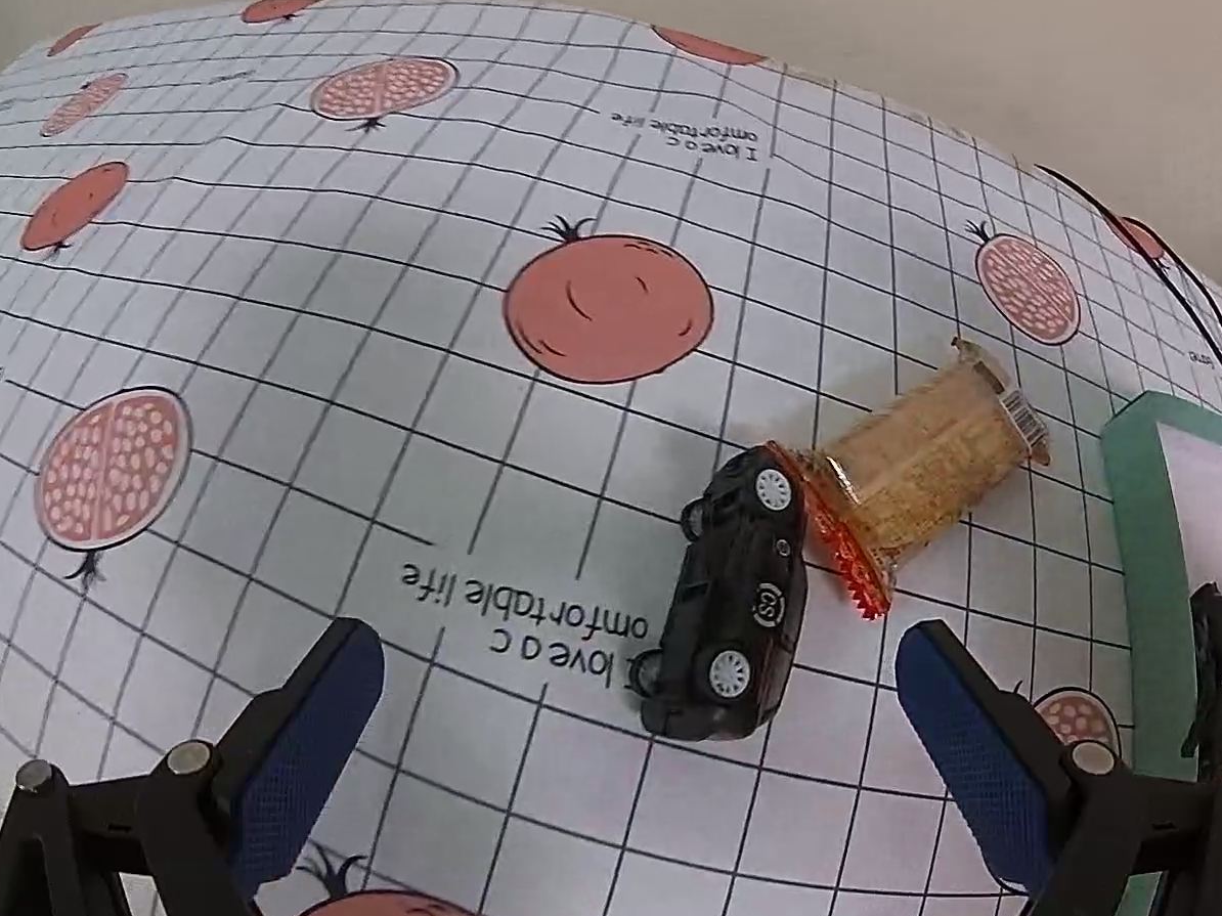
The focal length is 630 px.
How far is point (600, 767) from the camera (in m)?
0.140
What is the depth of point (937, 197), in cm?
26.3
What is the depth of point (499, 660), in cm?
14.9
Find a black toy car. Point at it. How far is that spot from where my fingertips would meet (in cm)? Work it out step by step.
Where the fingertips would meet: pixel (634, 611), depth ≈ 13.1 cm
Black toy car: pixel (715, 680), depth ≈ 12.2 cm
Ahead = object depth - fingertip depth = 12.2 - 13.1 = -0.9 cm
Right of the fingertips ≈ 1.7 cm
Down from the fingertips ≈ 1.3 cm
Total distance = √(ahead² + right² + down²) = √((-0.9)² + 1.7² + 1.3²) = 2.3 cm
